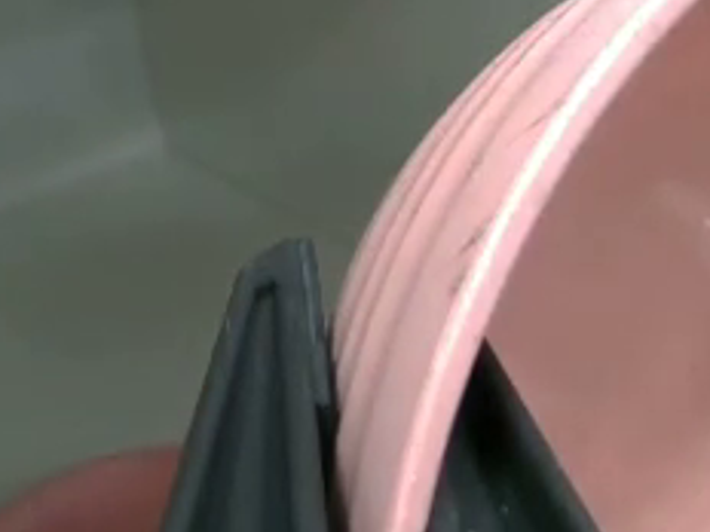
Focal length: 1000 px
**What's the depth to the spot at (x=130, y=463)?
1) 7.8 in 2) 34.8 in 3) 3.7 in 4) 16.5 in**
4) 16.5 in

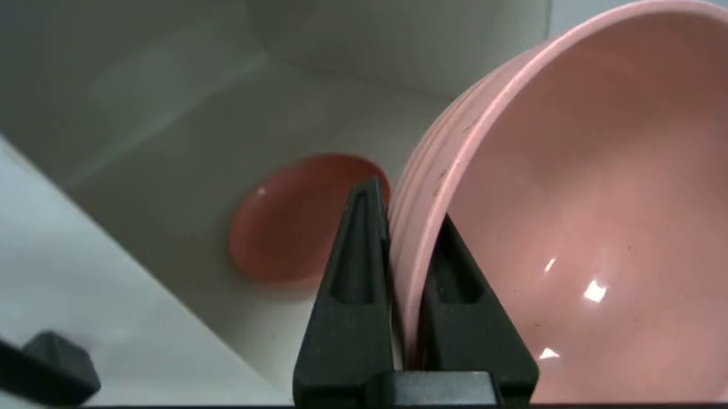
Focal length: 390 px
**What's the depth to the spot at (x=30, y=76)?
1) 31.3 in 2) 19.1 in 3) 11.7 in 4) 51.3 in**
2) 19.1 in

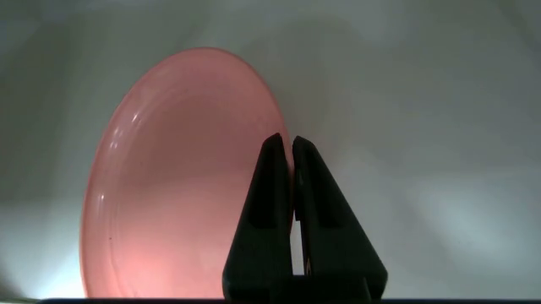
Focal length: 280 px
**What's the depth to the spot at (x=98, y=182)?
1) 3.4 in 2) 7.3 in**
2) 7.3 in

